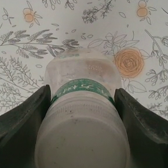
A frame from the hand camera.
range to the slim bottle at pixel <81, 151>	3.9 in
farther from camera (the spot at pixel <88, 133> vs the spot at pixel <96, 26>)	the spot at pixel <96, 26>
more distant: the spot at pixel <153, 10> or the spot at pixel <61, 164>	the spot at pixel <153, 10>
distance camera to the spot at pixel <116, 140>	3.9 in
